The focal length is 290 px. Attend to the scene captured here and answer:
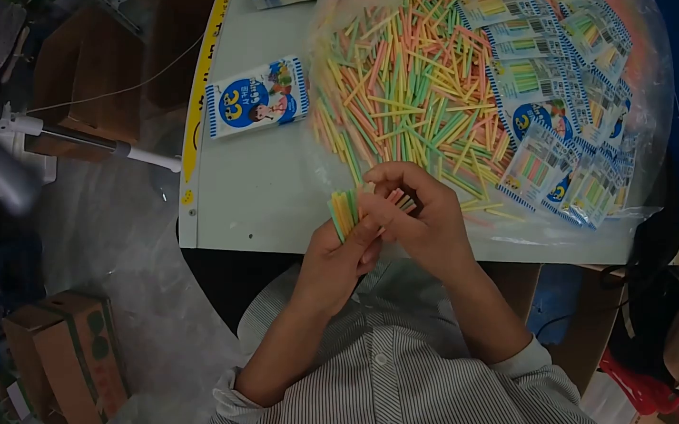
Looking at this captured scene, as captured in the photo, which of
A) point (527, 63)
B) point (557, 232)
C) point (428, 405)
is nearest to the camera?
point (428, 405)

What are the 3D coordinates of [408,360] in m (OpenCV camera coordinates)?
(0.069, 0.146, 0.256)

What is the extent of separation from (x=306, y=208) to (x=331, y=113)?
4.11 inches

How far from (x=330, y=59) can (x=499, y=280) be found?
16.98 inches

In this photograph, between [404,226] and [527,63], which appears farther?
[527,63]

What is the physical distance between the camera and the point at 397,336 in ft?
0.921

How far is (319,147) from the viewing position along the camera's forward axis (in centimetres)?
30.1

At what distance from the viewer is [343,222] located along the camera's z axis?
24.1 cm

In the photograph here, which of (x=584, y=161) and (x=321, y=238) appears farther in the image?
(x=584, y=161)

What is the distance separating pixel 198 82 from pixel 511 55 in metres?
0.373

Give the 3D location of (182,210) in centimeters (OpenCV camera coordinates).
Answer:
(-17.8, -0.6, 30.0)

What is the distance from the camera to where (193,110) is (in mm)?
298

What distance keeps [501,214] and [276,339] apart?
284 mm

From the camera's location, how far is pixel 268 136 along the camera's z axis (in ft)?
0.992

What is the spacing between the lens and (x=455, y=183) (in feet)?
0.999

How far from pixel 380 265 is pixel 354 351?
0.703ft

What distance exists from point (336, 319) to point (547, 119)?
1.262 ft

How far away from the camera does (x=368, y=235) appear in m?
0.242

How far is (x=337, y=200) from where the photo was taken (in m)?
0.230

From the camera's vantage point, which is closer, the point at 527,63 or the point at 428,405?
the point at 428,405

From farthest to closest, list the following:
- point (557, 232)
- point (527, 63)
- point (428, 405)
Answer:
point (557, 232)
point (527, 63)
point (428, 405)

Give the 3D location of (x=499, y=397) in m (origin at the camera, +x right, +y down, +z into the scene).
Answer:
(0.154, 0.172, 0.205)

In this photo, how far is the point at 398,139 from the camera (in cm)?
29.8
